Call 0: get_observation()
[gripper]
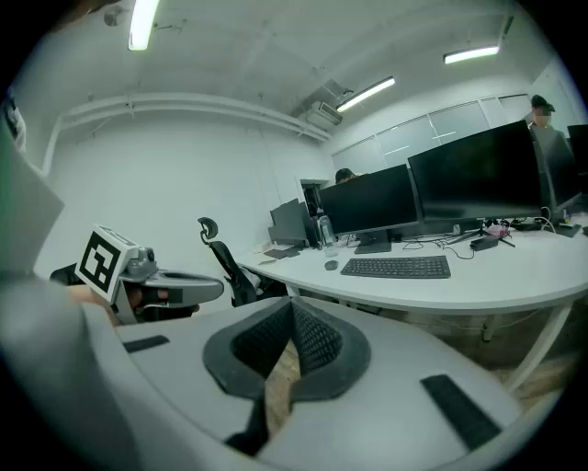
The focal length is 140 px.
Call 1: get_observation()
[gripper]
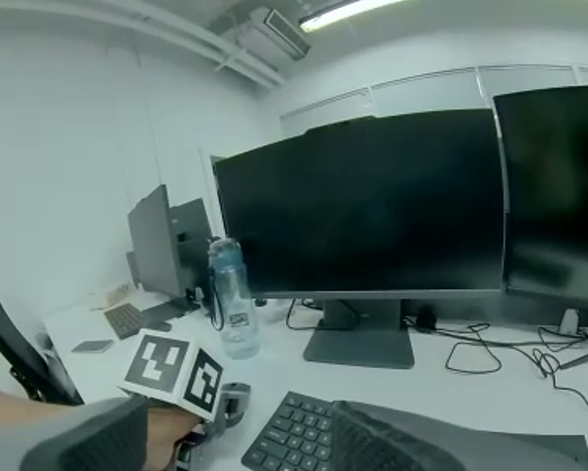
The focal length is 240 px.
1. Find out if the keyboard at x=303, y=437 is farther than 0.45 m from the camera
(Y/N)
N.
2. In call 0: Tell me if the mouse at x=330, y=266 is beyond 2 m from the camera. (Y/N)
N.
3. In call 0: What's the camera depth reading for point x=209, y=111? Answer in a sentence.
That's 1.41 m.
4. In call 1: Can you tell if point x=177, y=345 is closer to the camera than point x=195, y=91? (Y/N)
Y.
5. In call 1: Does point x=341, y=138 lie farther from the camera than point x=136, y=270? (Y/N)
N.
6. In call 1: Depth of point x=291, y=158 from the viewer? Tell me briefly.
Depth: 0.46 m.
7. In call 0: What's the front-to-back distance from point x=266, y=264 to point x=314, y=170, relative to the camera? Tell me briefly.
Close to 2.09 m.
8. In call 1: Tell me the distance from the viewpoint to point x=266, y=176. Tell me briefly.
Depth: 0.48 m.
